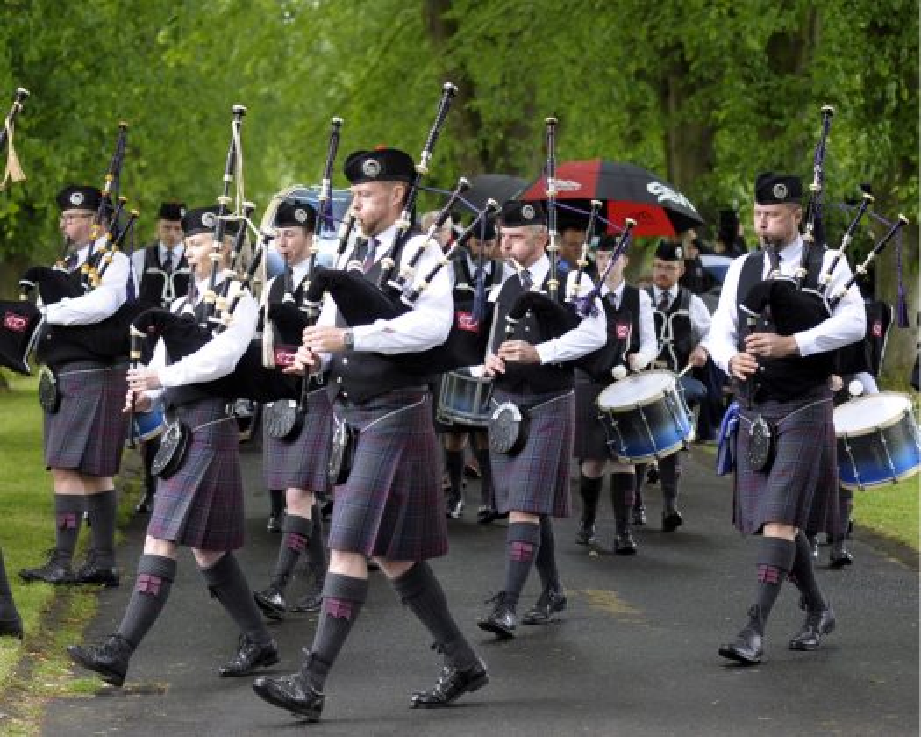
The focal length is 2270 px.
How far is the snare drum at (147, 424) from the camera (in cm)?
1280.5
